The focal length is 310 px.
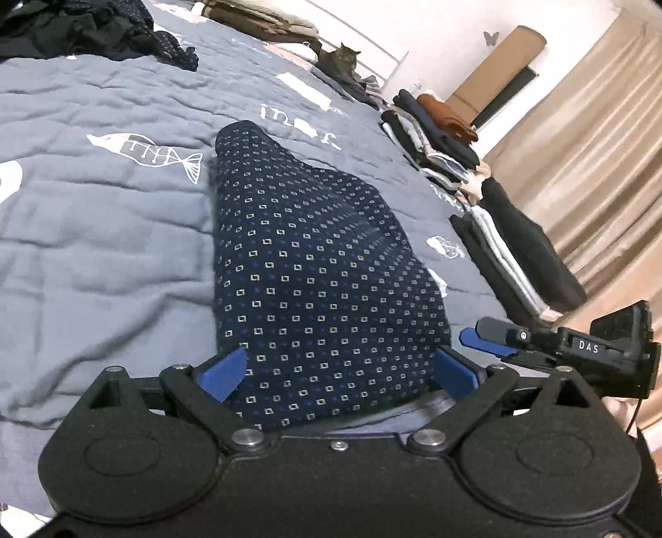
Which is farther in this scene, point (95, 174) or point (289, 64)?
point (289, 64)

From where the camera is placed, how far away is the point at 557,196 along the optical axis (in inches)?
52.79

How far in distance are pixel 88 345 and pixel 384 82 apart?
215.2 cm

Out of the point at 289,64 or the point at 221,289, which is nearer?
the point at 221,289

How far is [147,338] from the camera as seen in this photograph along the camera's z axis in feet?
0.54

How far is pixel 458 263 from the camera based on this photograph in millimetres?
602

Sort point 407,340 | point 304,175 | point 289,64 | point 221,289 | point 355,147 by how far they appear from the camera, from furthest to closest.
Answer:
point 289,64
point 355,147
point 304,175
point 407,340
point 221,289

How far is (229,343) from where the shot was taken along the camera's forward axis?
173 mm

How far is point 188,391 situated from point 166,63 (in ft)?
1.97

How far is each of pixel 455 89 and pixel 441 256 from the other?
2.10 metres

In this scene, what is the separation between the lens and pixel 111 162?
218 millimetres

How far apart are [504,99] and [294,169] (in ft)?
7.02

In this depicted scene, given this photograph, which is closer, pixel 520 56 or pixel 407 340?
pixel 407 340

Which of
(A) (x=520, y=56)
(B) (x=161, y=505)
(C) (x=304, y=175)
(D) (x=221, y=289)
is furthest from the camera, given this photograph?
(A) (x=520, y=56)

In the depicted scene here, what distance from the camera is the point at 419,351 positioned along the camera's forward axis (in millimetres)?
279

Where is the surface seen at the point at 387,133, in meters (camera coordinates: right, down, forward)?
(0.183, -0.524, 1.076)

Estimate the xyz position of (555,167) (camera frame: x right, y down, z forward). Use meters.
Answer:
(1.216, -0.593, 1.353)

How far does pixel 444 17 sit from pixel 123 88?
7.041ft

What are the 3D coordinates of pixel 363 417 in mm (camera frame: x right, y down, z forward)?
(20, 121, 238)

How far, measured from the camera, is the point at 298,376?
183 millimetres

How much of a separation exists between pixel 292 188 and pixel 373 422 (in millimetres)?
218

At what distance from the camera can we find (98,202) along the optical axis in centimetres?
18.8

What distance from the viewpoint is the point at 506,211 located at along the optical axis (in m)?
0.66
